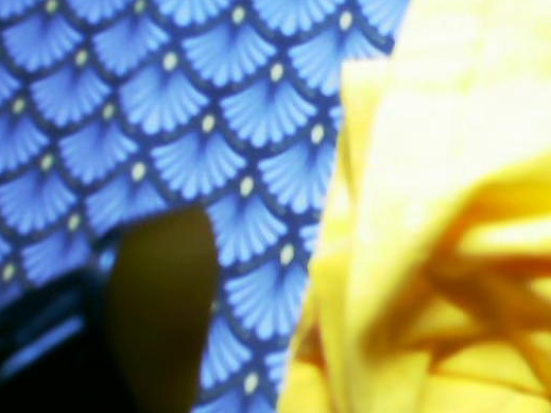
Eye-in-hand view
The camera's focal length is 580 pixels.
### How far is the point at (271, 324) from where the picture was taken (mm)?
175

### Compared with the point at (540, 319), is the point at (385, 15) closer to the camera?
no

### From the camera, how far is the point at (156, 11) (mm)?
227

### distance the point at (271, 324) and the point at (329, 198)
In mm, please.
42

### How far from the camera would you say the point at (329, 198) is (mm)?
173

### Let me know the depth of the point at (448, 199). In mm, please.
123

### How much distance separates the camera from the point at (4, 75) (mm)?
245

